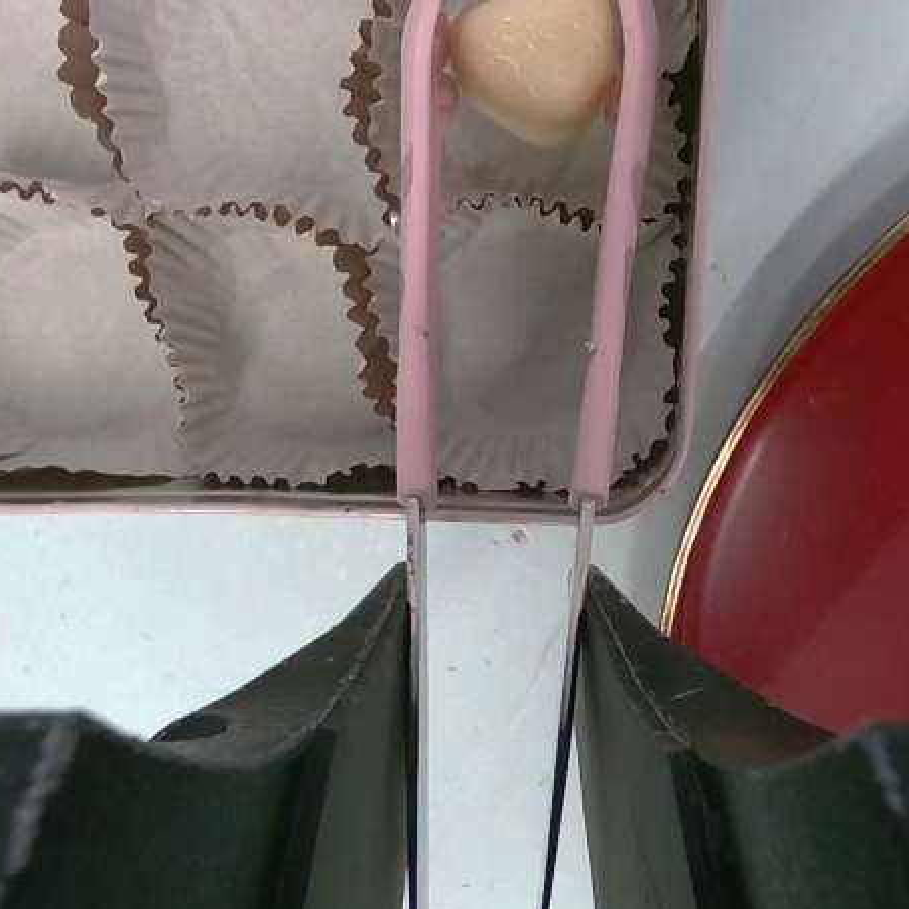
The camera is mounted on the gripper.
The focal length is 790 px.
> How far would my fingertips travel in a straight line to get to the red plate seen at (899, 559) in cm?
approximately 12.6 centimeters
> Align with the paper cup seen at (25, 361): left or right?
left
> Is the paper cup seen at (25, 361) still farther away than 9.9 centimeters along the line the tool tip is pointing? Yes or no?
no
